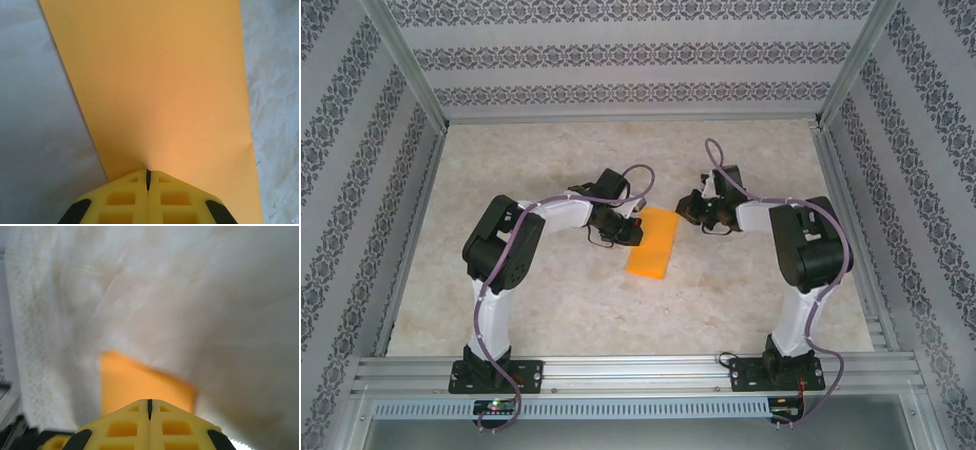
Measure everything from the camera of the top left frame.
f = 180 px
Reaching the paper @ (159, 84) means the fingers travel 1 cm to the right, 5 cm up and 2 cm forward.
